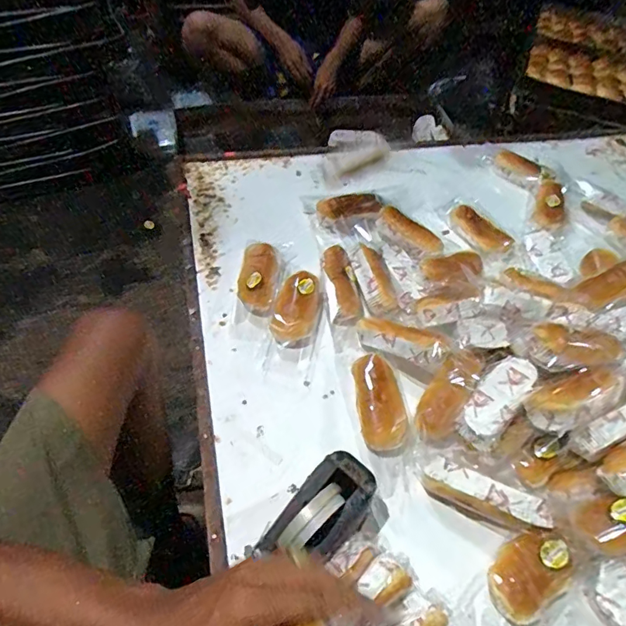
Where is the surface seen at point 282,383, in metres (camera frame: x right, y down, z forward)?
(-0.050, 0.111, 0.707)

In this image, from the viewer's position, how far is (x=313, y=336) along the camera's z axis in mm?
751

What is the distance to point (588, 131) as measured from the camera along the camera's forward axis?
4.154ft

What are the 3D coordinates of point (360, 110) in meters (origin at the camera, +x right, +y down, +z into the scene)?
(0.164, -0.724, 1.638)

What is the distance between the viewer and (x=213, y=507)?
1.917ft

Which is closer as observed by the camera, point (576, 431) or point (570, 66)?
point (576, 431)

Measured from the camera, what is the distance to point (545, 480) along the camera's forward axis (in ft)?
2.075

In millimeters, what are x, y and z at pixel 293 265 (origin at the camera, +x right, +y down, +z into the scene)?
(-40, -91, 855)

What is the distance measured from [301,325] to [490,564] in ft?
1.349

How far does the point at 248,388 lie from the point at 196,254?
30.0 cm

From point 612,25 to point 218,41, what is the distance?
1.511 metres

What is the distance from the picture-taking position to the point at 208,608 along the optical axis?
0.924ft

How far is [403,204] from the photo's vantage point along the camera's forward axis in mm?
994

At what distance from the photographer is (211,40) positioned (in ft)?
3.762

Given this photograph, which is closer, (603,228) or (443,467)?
(443,467)

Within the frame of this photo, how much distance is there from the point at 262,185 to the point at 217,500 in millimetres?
662

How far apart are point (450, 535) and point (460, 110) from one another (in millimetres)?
1577

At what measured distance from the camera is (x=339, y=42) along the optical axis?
54.27 inches

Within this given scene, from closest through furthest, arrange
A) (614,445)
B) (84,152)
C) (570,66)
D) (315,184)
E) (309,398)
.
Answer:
(614,445) < (309,398) < (315,184) < (84,152) < (570,66)

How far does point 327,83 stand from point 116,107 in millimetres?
667

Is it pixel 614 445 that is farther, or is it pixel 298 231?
pixel 298 231

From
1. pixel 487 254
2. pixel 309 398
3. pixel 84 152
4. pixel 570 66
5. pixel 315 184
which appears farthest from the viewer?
pixel 570 66

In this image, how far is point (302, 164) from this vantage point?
3.419 feet
